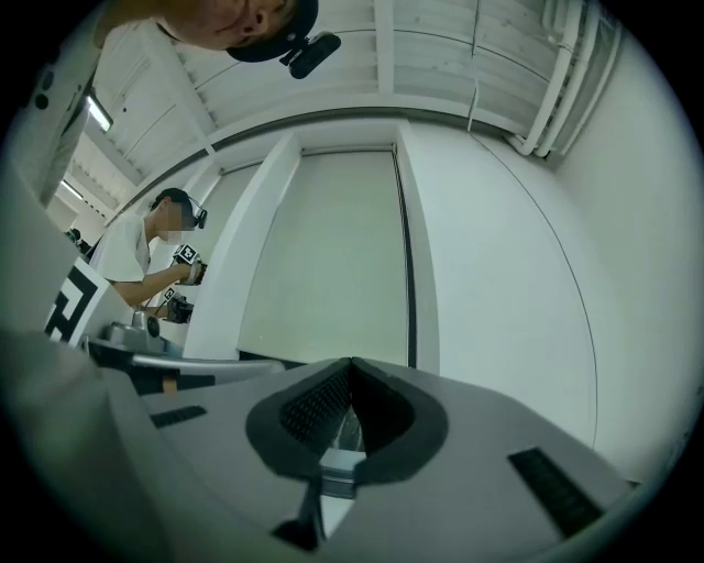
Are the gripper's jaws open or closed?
Closed, or nearly so, at the tips.
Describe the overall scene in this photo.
A fisheye view from a gripper with black, textured jaws looks up at a white room with exposed ceiling beams, pipes and a tall pale panel set into the wall. On the left, a person in a white shirt and dark cap holds devices with black-and-white markers. Another person, also with a device on a dark cap, leans in at the top of the view.
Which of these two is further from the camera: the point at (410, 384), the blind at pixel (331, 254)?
blind at pixel (331, 254)
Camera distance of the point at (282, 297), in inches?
26.5
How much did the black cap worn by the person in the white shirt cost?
The photo can't show what the cap cost.
